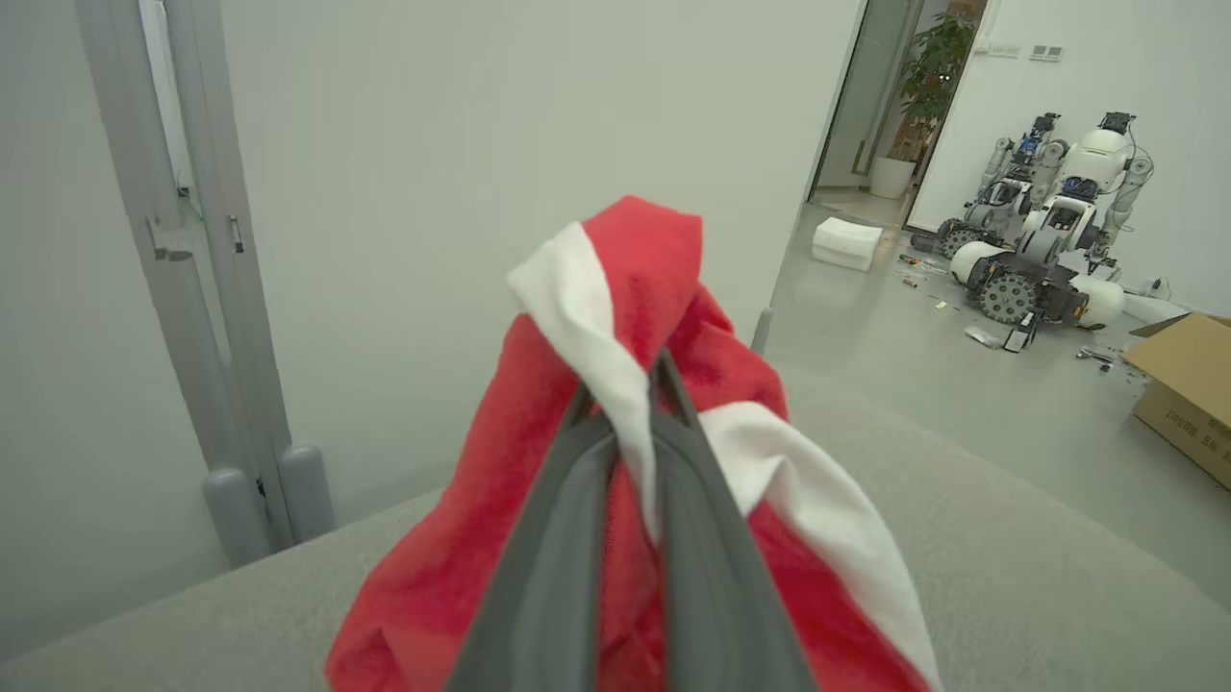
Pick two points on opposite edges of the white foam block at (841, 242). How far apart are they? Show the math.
Physical size ≈ 30.2 cm
Opposite edges: (812, 236), (874, 250)
Size in pixels = √((874 - 812)² + (250 - 236)²) = 64 px
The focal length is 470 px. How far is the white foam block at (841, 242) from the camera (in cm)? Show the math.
Distance from the camera = focal length · physical size / size in pixels = 470 · 30.2 / 64 = 221.8 cm
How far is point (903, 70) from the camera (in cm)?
390.5
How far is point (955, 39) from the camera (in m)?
3.58
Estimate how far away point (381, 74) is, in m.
0.41
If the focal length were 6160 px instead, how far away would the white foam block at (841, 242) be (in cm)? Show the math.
Distance from the camera = focal length · physical size / size in pixels = 6160 · 30.2 / 64 = 2906.8 cm
